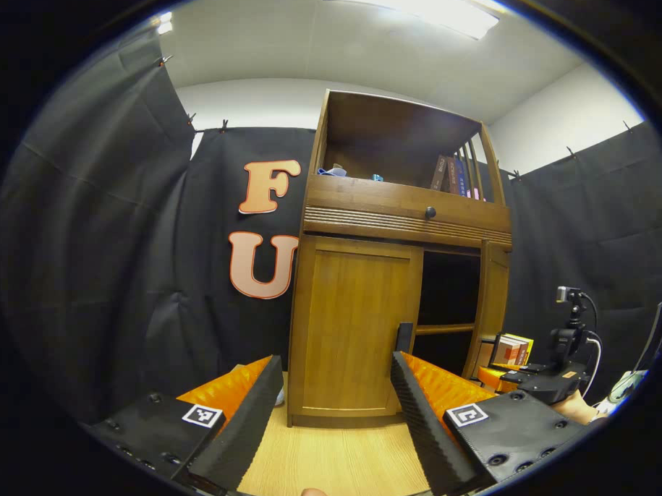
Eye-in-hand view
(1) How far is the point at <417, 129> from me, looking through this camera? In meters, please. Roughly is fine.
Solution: approx. 0.77 m
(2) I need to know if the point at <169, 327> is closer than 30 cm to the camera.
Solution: nope
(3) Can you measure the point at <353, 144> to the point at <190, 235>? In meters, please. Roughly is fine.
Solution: approx. 0.87 m
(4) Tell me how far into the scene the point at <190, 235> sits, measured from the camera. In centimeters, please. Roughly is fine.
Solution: approx. 93 cm
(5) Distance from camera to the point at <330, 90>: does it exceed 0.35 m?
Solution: yep
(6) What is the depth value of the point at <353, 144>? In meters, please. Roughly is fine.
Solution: approx. 0.92 m
